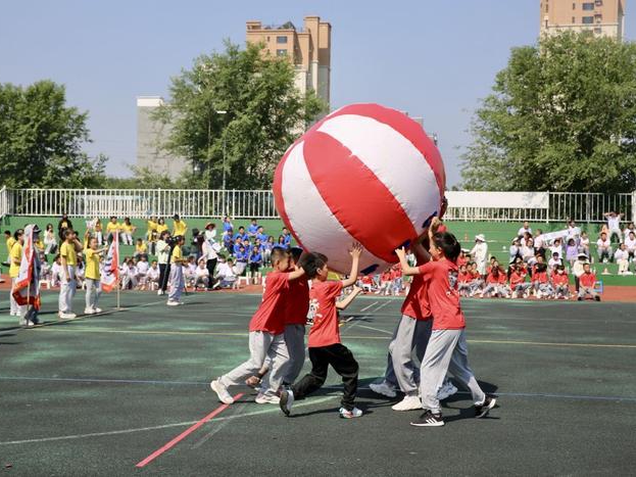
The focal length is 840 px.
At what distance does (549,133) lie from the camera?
137ft

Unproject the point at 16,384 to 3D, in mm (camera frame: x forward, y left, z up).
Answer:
(9123, 3293, -1596)

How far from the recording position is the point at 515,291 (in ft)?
82.6

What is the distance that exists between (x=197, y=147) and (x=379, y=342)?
39289 mm

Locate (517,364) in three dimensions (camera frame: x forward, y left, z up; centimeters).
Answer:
(1085, -257, -162)

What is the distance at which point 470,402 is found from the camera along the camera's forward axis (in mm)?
8477

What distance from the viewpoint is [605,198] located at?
3441cm

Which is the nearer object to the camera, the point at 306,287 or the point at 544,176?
the point at 306,287

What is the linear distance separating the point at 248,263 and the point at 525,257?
9.43m

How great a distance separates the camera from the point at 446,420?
7.67 metres

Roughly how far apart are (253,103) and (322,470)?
1708 inches

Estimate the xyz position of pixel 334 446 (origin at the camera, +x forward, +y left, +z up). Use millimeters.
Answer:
(6588, -128, -1638)

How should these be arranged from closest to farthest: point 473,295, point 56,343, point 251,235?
point 56,343
point 473,295
point 251,235

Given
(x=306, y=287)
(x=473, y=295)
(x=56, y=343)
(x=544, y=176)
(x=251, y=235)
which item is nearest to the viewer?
(x=306, y=287)

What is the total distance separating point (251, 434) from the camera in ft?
23.0

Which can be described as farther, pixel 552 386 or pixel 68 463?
pixel 552 386

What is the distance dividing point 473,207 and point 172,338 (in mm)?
24887

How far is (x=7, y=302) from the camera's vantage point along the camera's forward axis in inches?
770

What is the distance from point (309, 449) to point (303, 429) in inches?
27.8

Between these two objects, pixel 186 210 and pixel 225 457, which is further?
pixel 186 210

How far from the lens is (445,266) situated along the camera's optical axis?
25.3 ft

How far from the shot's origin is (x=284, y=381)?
27.7ft

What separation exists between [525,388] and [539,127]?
34393 millimetres
